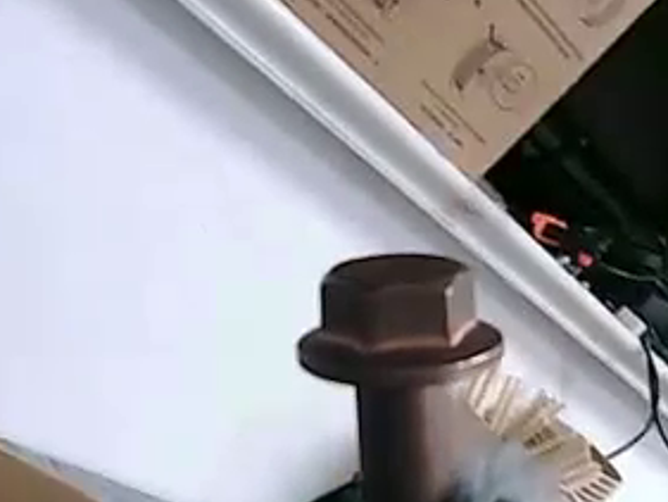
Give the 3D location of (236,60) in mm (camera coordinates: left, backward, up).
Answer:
(45, -530, 90)

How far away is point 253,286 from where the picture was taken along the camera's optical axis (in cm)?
59.7

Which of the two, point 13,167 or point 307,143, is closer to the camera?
point 13,167

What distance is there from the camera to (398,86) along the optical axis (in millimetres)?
586

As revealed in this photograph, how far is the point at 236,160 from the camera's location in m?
0.555

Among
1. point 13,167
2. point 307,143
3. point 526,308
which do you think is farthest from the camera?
point 526,308

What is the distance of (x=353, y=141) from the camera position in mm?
567

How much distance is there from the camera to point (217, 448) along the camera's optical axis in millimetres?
644

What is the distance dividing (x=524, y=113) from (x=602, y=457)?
28.4cm

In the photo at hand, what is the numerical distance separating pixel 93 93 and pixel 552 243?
14.49 inches

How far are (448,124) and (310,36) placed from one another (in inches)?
4.45

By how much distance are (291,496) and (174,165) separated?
0.255m

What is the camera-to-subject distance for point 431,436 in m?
0.116

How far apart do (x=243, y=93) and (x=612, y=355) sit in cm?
34.0

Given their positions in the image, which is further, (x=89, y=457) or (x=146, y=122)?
(x=89, y=457)

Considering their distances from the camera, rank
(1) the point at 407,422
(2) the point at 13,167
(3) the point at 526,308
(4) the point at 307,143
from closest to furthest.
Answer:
(1) the point at 407,422 → (2) the point at 13,167 → (4) the point at 307,143 → (3) the point at 526,308

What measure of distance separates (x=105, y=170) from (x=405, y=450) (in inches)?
16.92

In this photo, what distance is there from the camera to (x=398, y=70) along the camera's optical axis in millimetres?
581

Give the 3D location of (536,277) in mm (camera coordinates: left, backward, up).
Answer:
(-127, -667, -16)

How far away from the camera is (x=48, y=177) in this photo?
0.516 metres

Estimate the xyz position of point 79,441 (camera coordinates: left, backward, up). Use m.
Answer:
(0.138, -0.596, -0.104)

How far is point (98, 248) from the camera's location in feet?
1.785

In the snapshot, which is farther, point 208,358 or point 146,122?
point 208,358
